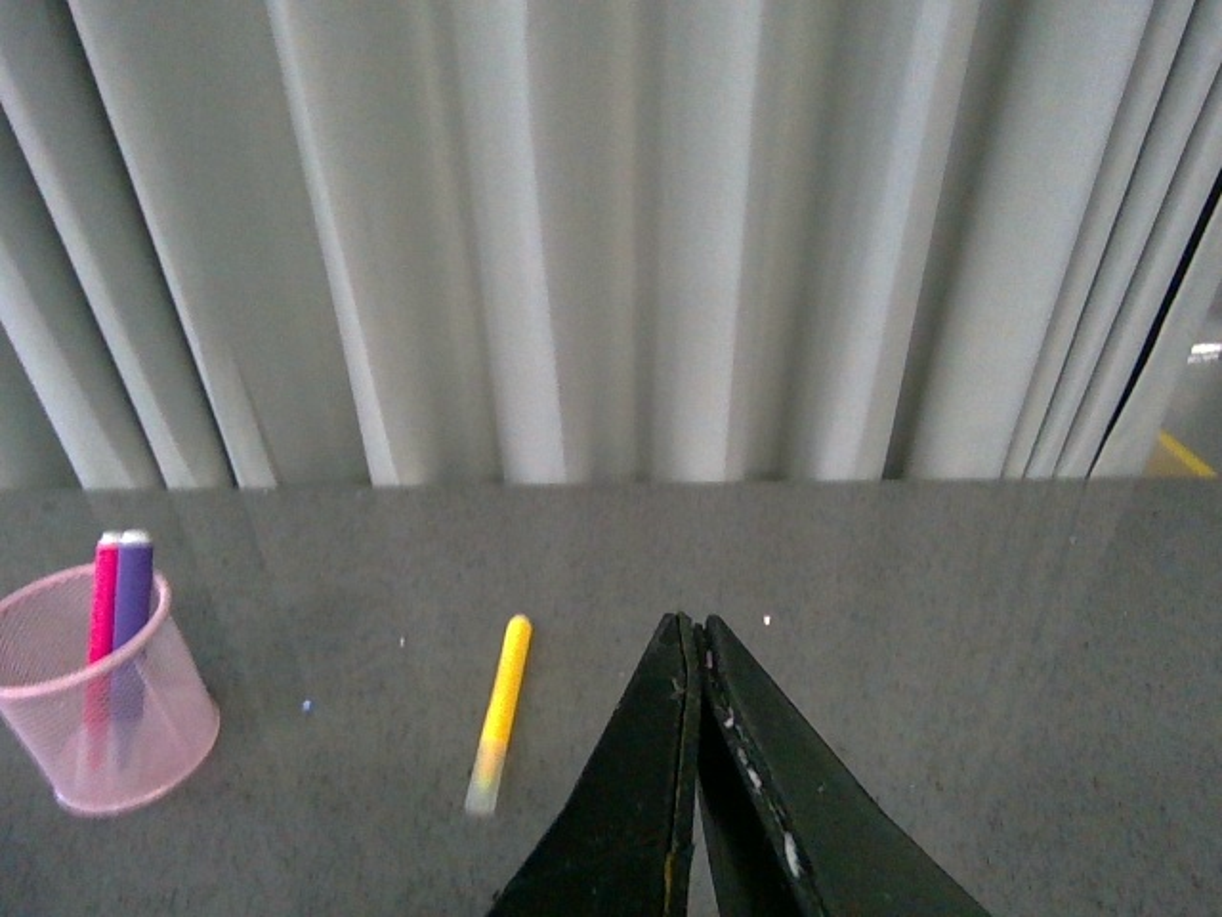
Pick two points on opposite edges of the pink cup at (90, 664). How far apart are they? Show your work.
Actual size ≈ 12.6 cm
Edge pixels: (55, 576), (145, 803)
Apparent size = √((145 - 55)² + (803 - 576)²) = 244 px
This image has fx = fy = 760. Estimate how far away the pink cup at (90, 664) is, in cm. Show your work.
Distance from the camera = focal length × actual size / apparent size = 760 × 12.6 / 244 = 39.2 cm
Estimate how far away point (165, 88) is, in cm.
48.7
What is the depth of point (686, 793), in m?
0.068
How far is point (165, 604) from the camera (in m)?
0.374
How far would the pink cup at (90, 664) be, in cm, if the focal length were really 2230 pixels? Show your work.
Distance from the camera = focal length × actual size / apparent size = 2230 × 12.6 / 244 = 115.2 cm
